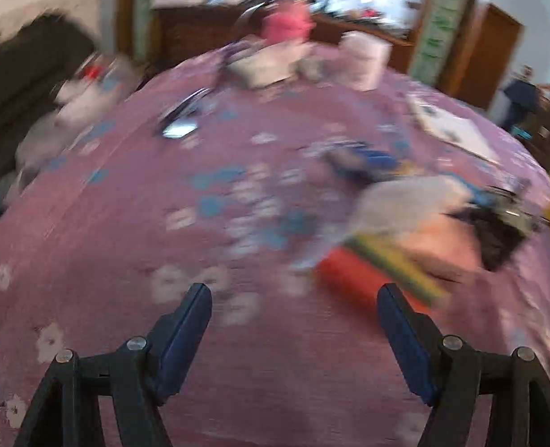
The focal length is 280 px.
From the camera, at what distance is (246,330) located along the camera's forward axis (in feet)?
0.491

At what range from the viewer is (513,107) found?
78.57 inches

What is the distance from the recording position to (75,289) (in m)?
0.143

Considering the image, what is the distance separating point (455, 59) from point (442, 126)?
3.155 ft

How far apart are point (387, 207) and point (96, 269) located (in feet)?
0.705

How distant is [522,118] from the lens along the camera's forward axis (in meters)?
2.000

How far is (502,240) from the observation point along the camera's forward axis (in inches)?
7.15

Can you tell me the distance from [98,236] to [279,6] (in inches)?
19.29

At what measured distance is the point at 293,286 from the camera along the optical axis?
0.571ft

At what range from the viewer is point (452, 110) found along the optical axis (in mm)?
525

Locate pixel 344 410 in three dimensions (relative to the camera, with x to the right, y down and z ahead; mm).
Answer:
(36, 103, 122)

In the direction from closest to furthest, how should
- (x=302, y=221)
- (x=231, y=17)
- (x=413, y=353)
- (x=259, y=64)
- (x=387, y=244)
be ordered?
(x=413, y=353) < (x=387, y=244) < (x=302, y=221) < (x=259, y=64) < (x=231, y=17)

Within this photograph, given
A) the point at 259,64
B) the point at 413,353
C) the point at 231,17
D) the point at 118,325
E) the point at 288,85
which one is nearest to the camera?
the point at 413,353

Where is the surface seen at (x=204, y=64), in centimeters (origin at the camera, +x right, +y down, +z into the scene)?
(-12.7, -27.2, 40.7)

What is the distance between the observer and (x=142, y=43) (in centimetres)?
118.2

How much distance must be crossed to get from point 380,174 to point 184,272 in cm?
18.7

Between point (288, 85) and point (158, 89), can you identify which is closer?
point (158, 89)

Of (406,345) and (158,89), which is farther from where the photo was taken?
(158,89)

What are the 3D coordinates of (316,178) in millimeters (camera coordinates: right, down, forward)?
(39, -43, 253)

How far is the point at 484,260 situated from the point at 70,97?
115.3 centimetres

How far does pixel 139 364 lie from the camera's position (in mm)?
66

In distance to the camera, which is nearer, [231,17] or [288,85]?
[288,85]

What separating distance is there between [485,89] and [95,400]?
5620mm
